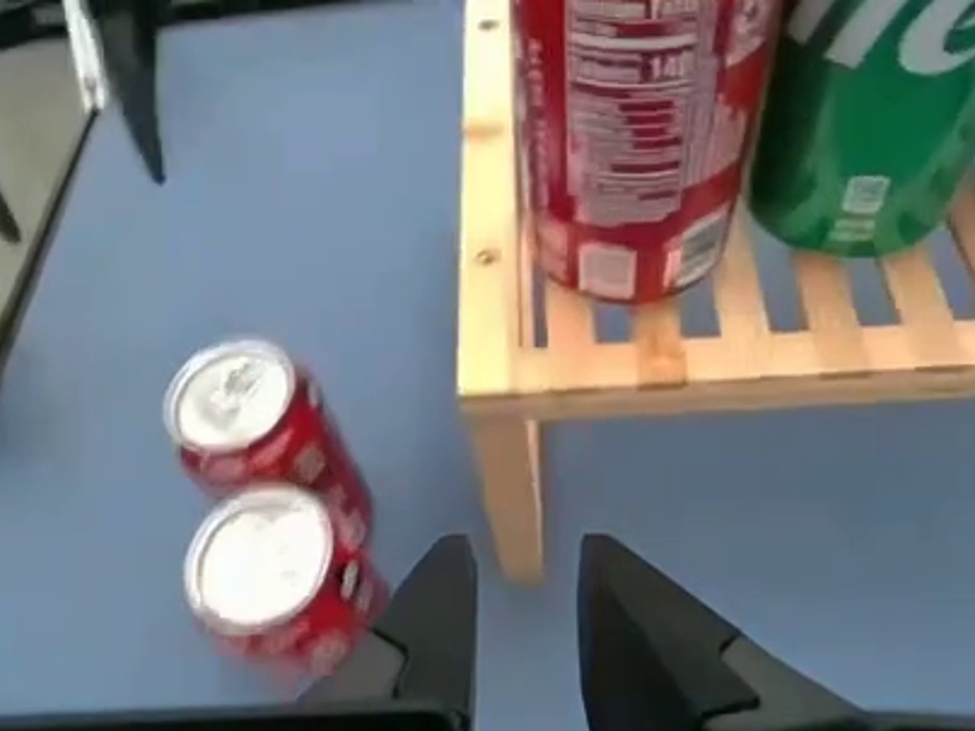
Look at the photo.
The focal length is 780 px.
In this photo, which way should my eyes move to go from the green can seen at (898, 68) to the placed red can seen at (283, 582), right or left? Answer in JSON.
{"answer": "left"}
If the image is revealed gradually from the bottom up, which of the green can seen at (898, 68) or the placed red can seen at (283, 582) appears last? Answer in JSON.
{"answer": "the green can"}
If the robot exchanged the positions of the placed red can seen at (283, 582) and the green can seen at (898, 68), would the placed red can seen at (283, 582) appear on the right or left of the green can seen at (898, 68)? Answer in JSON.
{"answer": "right"}
